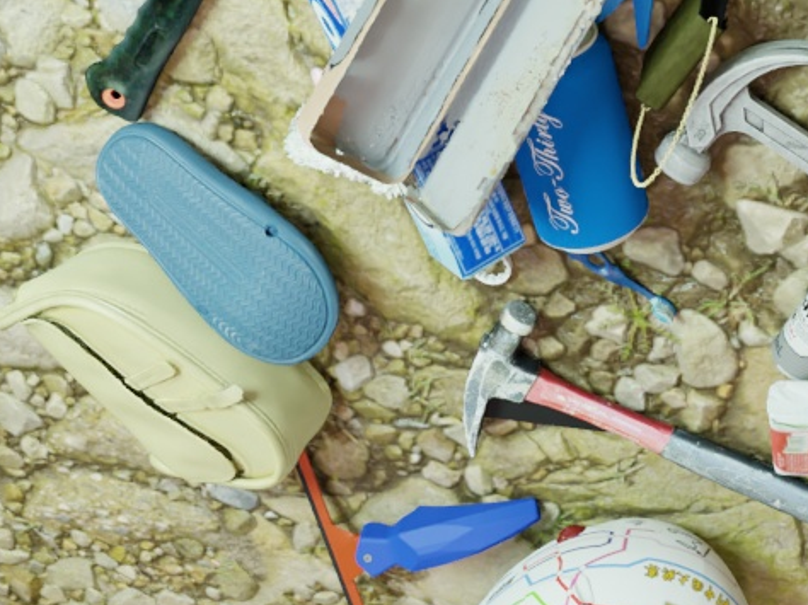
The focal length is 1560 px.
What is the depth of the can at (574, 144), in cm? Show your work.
Endpoints: (570, 62), (617, 243)
True span ~ 12.3 cm
Span in pixels = sqrt((617 - 570)**2 + (243 - 62)**2) = 187 px
Depth = focal length * true span / span in pixels = 1560 * 12.3 / 187 = 102.6 cm
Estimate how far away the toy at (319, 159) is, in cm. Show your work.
Endpoints: (311, 69), (402, 198)
True span ~ 10.7 cm
Span in pixels = sqrt((402 - 311)**2 + (198 - 69)**2) = 158 px
Depth = focal length * true span / span in pixels = 1560 * 10.7 / 158 = 105.6 cm
